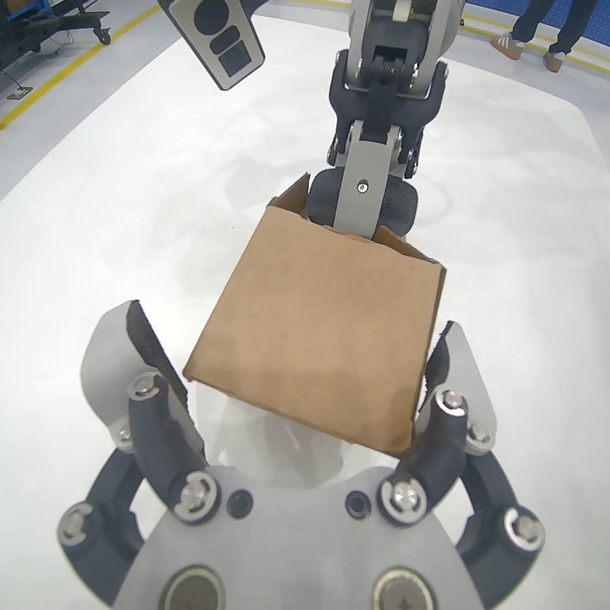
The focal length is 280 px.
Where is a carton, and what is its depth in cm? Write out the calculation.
Pixel: (319, 328)
Opposite edges: (232, 272), (428, 350)
Size in pixels = sqrt((428 - 232)^2 + (350 - 272)^2) = 211 px
Actual size ≈ 8.0 cm
Depth = focal length * actual size / size in pixels = 280 * 8.0 / 211 = 10.6 cm
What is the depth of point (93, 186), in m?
0.233
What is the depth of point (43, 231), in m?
0.208
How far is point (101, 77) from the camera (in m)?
1.440
